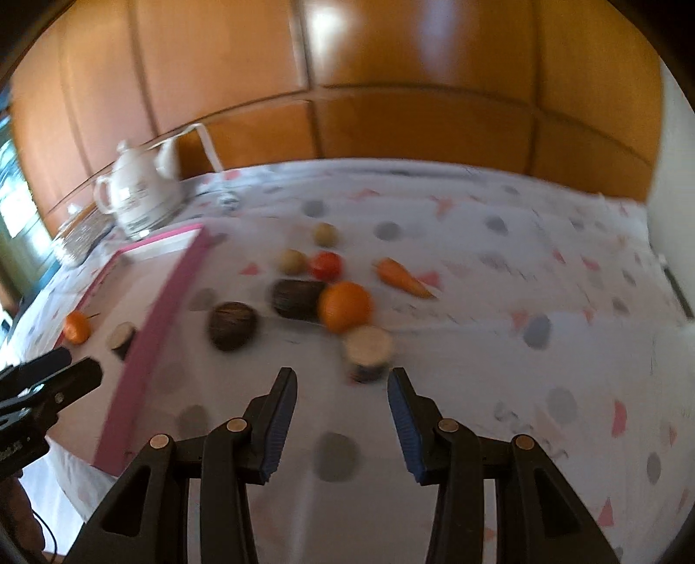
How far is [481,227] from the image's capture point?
0.285 meters

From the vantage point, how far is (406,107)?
13.33 inches

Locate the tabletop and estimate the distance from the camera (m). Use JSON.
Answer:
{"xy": [478, 347], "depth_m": 0.180}

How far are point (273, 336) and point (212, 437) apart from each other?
140 millimetres

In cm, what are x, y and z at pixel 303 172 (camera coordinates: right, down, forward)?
(-6.5, -22.6, 42.5)

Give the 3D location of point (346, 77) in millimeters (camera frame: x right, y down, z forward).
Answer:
(10, -360, 317)

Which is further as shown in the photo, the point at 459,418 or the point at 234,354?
the point at 234,354

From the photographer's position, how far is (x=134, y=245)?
31.1cm

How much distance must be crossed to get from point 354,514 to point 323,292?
0.157 m

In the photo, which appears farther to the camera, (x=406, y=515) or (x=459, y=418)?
(x=459, y=418)

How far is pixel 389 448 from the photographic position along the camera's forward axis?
0.457ft

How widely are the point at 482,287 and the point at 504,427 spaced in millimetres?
133

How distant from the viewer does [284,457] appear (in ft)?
0.456

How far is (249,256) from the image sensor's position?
284mm

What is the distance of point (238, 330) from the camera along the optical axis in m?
0.190

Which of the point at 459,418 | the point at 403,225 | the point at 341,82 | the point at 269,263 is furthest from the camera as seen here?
the point at 341,82

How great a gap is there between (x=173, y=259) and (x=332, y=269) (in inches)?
8.83

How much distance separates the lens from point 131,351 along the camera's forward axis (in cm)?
16.3
